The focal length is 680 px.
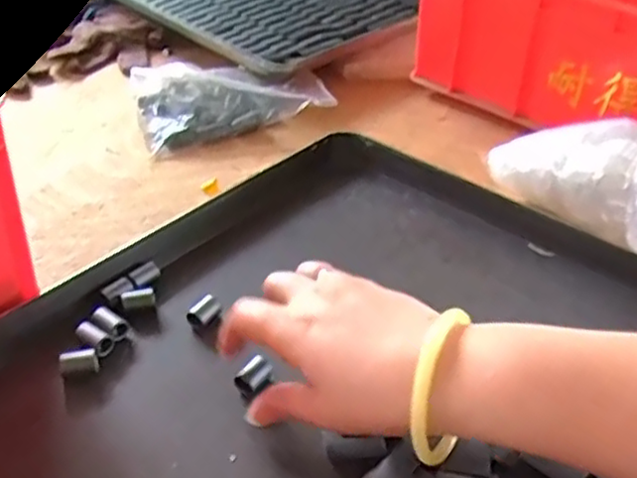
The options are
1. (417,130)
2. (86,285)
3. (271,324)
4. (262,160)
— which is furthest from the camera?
(417,130)

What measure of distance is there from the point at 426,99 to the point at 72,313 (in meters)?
0.439

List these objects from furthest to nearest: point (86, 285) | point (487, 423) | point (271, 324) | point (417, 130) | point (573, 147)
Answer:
point (417, 130) > point (573, 147) > point (86, 285) > point (271, 324) > point (487, 423)

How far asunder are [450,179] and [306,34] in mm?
294

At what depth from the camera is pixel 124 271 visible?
17.64 inches

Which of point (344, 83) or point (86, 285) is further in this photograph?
point (344, 83)

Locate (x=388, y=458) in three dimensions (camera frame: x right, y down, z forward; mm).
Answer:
(36, 113, 348)

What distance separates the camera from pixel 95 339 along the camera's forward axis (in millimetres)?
403

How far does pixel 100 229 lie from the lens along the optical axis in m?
0.508

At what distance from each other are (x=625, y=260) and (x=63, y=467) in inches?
15.34

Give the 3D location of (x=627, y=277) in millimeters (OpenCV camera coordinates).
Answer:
(219, 27, 481)

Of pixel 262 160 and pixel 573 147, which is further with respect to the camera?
pixel 262 160

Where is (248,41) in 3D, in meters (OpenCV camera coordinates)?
(-0.075, -0.212, 0.726)

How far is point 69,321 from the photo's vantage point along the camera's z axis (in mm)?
411

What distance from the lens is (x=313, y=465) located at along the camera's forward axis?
1.151 ft

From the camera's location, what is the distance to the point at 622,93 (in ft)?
1.923

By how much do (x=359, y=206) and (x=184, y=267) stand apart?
154 millimetres

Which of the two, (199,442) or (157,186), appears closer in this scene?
(199,442)

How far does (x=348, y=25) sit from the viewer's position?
2.537 feet

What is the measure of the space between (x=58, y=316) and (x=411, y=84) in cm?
45.5

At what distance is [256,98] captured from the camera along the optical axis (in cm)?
66.5

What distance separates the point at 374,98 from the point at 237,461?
17.80 inches

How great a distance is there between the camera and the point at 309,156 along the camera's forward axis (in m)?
0.572
